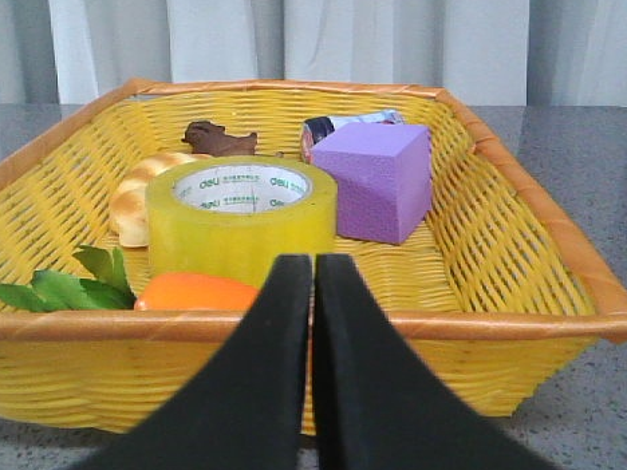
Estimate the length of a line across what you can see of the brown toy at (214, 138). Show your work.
Real size: about 5.5 cm
Edge pixels: (184, 134), (255, 144)
Apparent size = sqrt((255 - 184)^2 + (144 - 134)^2) = 72 px
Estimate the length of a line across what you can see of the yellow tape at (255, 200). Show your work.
Real size: about 9.9 cm
Edge pixels: (149, 220), (335, 220)
Apparent size = 335 - 149 = 186 px
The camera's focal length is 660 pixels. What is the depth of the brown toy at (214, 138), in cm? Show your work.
Depth = focal length * real size / apparent size = 660 * 5.5 / 72 = 50.4 cm
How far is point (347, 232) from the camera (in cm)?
41.7
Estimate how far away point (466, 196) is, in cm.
40.6
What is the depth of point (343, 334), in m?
0.082
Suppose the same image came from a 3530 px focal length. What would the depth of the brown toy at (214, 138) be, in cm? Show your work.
Depth = focal length * real size / apparent size = 3530 * 5.5 / 72 = 269.7 cm
